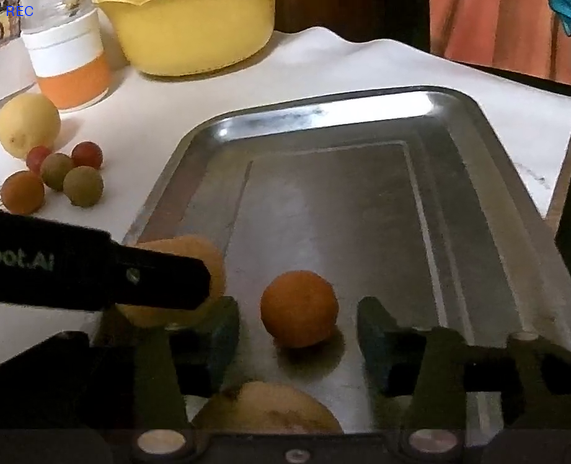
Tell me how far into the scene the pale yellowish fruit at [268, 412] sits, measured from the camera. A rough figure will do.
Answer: 10cm.
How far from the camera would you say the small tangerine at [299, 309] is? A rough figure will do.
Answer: 16cm.
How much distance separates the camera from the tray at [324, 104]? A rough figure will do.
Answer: 32cm.
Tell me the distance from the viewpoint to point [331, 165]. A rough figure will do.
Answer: 28cm.
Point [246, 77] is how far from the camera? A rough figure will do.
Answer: 43cm.
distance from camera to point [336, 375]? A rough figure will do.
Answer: 16cm.
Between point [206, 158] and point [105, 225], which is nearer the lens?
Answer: Point [105, 225].
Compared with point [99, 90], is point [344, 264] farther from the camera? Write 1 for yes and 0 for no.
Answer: 0
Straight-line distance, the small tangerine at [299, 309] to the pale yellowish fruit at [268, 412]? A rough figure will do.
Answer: 6cm.
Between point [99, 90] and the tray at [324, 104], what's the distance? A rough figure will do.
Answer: 25cm.
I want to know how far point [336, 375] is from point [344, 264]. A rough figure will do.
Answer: 6cm.
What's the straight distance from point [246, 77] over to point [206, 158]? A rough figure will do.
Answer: 16cm.
